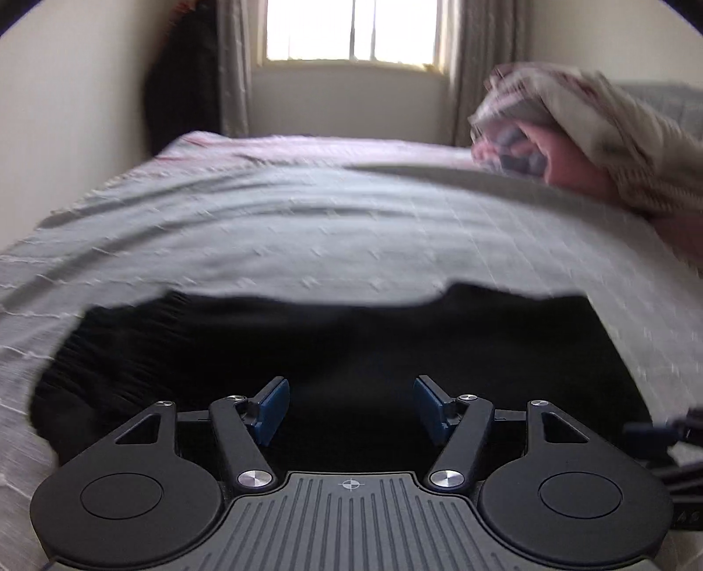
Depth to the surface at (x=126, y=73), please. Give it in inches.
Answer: 46.2 inches from the camera.
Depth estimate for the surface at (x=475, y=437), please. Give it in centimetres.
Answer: The depth is 7.5 centimetres.
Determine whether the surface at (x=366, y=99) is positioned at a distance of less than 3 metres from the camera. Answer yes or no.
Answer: yes
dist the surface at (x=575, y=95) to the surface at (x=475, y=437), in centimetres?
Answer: Looks like 96.2 centimetres.
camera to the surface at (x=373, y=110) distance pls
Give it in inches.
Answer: It's 79.8 inches away.
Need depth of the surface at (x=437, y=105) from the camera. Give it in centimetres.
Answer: 201.4 centimetres or so.
